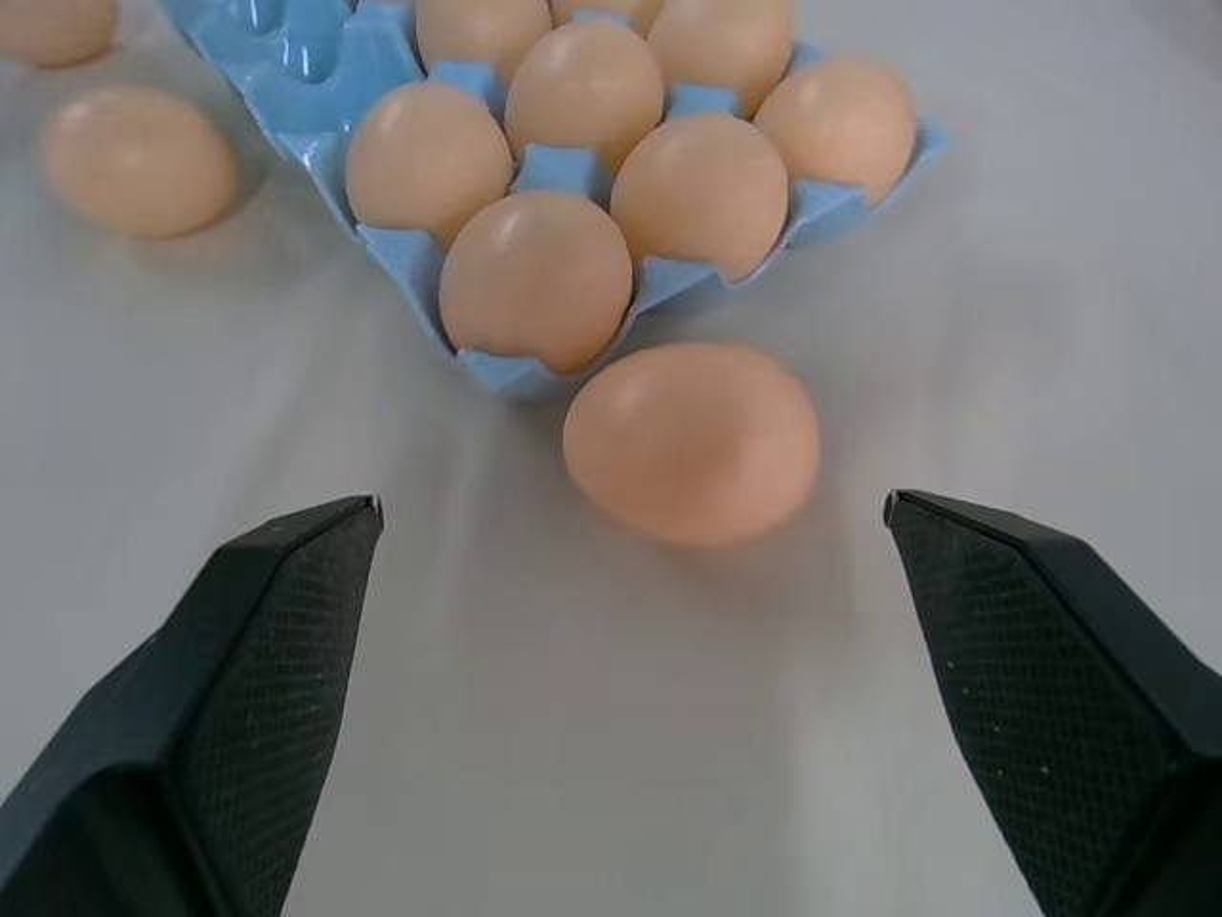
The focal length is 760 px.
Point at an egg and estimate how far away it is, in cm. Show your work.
Location: (537, 276)
Opposite edges: (450, 255), (628, 299)
Apparent size = √((628 - 450)² + (299 - 255)²) = 183 px
Physical size ≈ 4.1 cm
Distance = focal length · physical size / apparent size = 760 · 4.1 / 183 = 17.0 cm
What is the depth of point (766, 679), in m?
0.145
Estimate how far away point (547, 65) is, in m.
0.201
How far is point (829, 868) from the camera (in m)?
0.125
